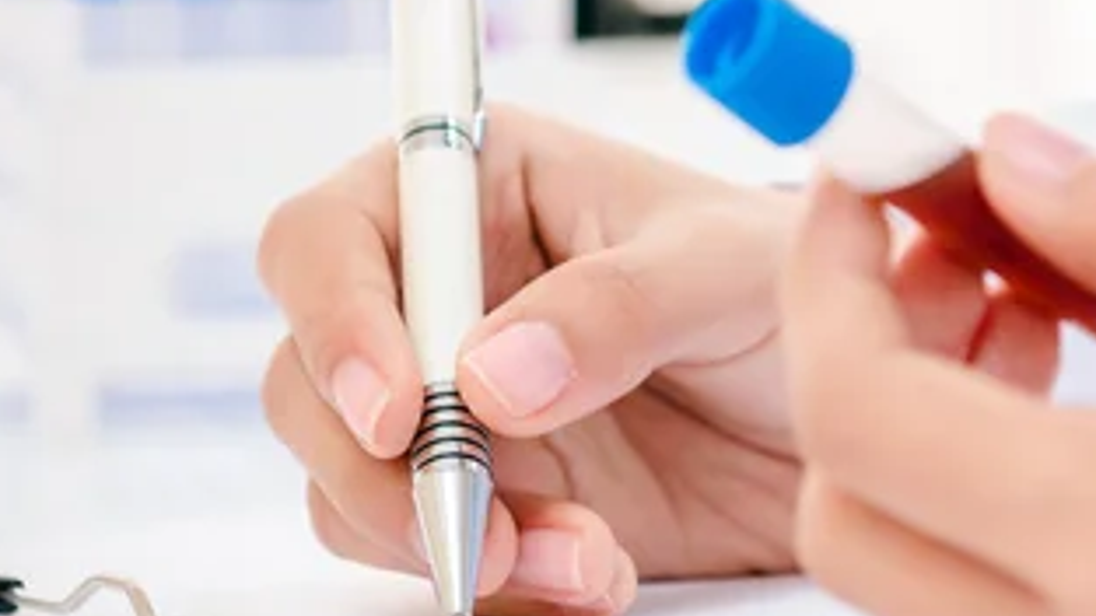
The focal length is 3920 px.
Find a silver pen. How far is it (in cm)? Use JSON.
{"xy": [442, 204], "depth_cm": 68.8}
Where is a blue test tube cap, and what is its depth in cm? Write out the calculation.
Location: (768, 61)
Opposite edges: (698, 8), (831, 113)
Size in the image = sqrt((831 - 698)^2 + (113 - 8)^2) = 169 px
Actual size: about 2.3 cm
Depth = focal length * actual size / size in the image = 3920 * 2.3 / 169 = 53.3 cm
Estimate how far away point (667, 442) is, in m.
0.77
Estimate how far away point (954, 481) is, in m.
0.52
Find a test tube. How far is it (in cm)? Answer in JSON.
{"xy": [887, 152], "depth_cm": 54.5}
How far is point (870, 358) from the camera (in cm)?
52.6
